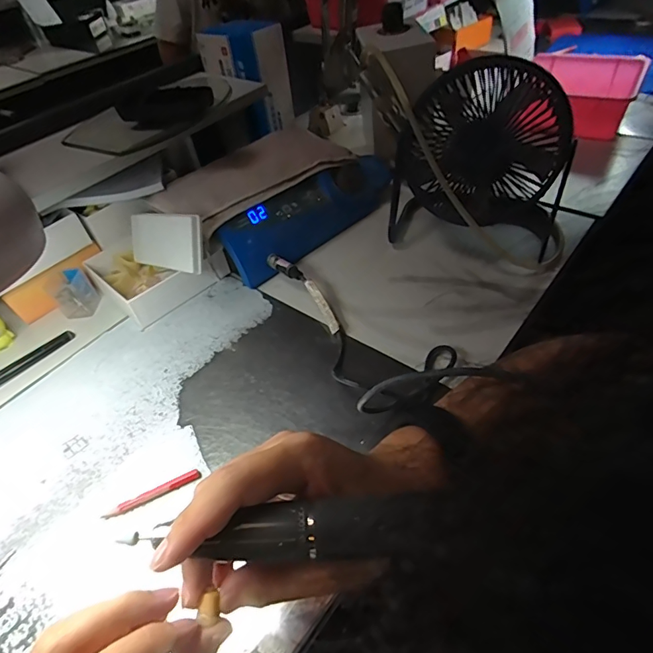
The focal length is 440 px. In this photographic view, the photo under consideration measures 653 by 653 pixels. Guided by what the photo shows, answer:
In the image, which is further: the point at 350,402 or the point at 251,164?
the point at 251,164

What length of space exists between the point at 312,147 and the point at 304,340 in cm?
28.3

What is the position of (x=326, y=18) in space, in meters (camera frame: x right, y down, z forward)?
(0.001, -0.473, 0.681)

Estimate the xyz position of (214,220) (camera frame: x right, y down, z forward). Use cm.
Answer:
(-12.3, -11.6, 48.6)

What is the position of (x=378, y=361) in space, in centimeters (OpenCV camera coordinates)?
(5.0, 3.3, 42.5)

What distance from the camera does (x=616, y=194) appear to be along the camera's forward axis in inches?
22.92

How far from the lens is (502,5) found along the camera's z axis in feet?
2.00

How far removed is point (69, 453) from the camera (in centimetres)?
39.4

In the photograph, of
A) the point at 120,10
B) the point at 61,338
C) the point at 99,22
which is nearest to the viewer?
the point at 61,338

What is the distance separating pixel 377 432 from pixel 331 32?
0.63 metres

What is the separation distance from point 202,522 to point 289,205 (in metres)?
0.41

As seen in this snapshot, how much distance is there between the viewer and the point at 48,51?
1648 millimetres

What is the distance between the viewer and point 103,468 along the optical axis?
0.38 m

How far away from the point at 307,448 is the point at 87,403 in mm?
306

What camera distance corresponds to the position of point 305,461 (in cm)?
21.7

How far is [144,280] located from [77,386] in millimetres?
153

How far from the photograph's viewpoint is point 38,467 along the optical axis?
15.35 inches

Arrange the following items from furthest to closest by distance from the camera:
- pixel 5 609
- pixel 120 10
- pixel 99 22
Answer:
pixel 120 10 > pixel 99 22 > pixel 5 609

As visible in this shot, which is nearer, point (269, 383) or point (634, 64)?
point (269, 383)

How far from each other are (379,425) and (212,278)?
26.0 centimetres

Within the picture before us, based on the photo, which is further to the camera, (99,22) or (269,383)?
(99,22)

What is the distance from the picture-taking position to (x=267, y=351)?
1.480ft

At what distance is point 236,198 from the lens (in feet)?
1.67
